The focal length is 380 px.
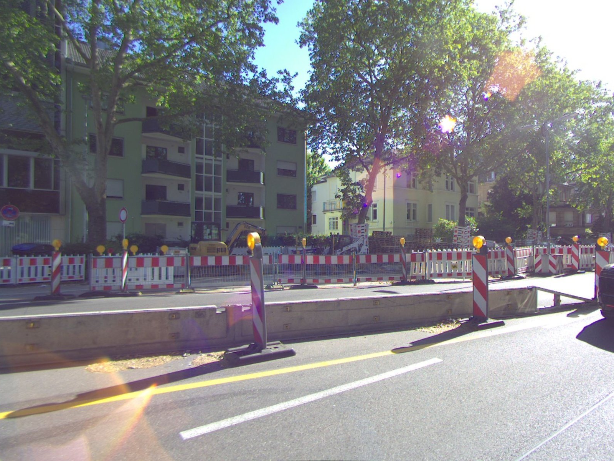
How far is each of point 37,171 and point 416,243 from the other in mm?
28738

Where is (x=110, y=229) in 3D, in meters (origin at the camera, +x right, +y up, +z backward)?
(-13.14, 0.04, -26.25)

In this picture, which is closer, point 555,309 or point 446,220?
point 555,309

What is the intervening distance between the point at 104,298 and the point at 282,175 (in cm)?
2461

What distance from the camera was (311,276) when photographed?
14913 mm

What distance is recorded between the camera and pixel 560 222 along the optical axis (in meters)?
58.5

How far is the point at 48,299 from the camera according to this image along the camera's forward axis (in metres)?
9.34

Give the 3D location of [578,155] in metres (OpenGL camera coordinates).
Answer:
(29.36, 7.78, -39.15)

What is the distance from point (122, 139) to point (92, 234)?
35.0ft

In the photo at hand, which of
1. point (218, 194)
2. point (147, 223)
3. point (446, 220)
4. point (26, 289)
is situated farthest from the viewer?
point (446, 220)

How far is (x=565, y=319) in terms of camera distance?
6.47 metres

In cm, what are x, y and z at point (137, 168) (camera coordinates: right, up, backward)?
(-1177, 416, -2711)

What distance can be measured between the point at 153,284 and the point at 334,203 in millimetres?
43602

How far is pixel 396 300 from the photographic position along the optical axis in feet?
20.3

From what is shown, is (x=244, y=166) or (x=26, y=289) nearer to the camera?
(x=26, y=289)

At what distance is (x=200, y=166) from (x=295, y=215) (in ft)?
30.1

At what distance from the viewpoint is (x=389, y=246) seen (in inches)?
1071

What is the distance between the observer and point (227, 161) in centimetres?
3190

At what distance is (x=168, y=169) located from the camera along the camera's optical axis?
90.7 feet

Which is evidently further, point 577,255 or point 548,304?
point 577,255

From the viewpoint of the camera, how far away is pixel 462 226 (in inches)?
1283

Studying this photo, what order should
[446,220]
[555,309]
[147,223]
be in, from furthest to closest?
[446,220]
[147,223]
[555,309]

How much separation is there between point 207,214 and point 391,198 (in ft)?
64.6
